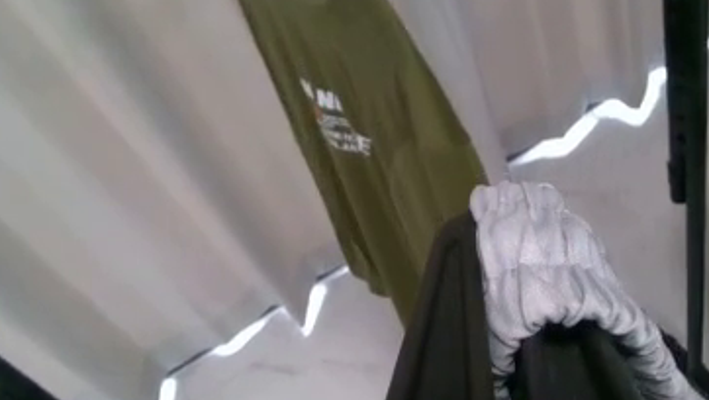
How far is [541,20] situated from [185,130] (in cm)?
79.9

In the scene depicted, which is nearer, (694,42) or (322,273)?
(694,42)

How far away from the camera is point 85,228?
50.12 inches

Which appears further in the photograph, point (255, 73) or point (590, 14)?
point (590, 14)

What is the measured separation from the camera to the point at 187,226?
1349 millimetres

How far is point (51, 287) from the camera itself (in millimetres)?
1306

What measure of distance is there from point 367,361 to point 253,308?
0.33 meters

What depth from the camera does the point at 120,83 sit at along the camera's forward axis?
1157mm

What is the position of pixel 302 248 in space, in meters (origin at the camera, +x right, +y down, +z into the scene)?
(-0.116, 0.114, 1.502)

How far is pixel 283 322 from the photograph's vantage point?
1.53 meters

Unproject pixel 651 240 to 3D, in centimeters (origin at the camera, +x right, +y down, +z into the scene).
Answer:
(63.0, 8.5, 128.7)

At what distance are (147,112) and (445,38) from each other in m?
0.58

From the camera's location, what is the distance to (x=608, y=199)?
1.42 m

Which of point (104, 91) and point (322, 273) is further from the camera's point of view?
point (322, 273)

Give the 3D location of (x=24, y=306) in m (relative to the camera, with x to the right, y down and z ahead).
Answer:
(-0.619, 0.205, 1.271)

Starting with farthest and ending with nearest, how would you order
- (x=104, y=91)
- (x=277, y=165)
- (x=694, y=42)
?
(x=277, y=165), (x=104, y=91), (x=694, y=42)

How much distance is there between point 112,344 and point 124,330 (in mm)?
36

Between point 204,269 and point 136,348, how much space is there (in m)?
0.25

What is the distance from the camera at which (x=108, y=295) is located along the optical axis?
1369 millimetres

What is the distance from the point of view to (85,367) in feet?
4.45

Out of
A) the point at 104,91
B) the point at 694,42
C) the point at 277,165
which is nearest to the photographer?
the point at 694,42

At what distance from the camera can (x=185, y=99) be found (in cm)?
122.1

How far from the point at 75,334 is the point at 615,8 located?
1379 millimetres
